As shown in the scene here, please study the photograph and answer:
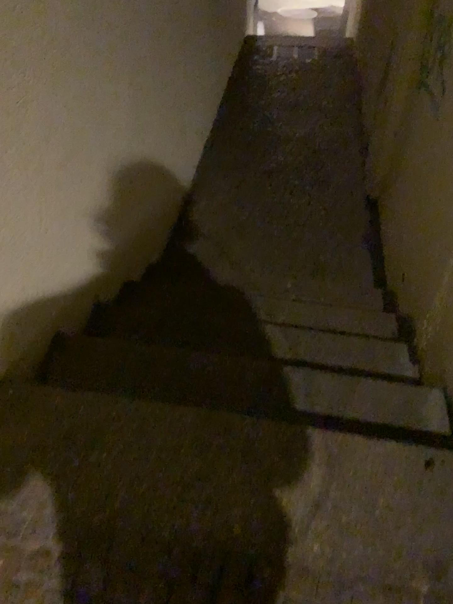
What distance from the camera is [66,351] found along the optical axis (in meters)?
1.74

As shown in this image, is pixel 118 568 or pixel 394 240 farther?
pixel 394 240

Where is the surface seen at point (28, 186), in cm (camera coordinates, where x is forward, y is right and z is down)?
(149, -59, -33)

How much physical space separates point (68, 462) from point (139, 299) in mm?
1082

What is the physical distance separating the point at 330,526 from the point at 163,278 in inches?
68.8

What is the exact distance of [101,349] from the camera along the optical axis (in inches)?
69.2

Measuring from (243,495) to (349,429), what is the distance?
34 cm

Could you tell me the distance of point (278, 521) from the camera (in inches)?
45.8

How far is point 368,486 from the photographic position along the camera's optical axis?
1223 millimetres

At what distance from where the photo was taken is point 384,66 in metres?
3.26

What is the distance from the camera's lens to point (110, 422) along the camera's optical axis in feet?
4.44

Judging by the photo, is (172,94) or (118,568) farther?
(172,94)

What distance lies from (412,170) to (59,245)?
176 cm

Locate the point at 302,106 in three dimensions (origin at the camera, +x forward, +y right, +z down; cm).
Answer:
(481, 74, -182)

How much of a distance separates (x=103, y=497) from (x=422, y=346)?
1404 mm

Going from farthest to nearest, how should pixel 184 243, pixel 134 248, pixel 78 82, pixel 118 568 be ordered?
pixel 184 243 → pixel 134 248 → pixel 78 82 → pixel 118 568

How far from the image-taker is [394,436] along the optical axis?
1.32m

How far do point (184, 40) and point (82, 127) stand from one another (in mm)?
1819

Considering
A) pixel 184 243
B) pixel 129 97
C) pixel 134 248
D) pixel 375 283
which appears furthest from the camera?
pixel 184 243

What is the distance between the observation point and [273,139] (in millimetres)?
4289

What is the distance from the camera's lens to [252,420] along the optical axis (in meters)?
1.43

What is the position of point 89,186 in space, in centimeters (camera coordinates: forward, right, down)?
(197, -53, -43)

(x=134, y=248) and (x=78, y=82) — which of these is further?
(x=134, y=248)
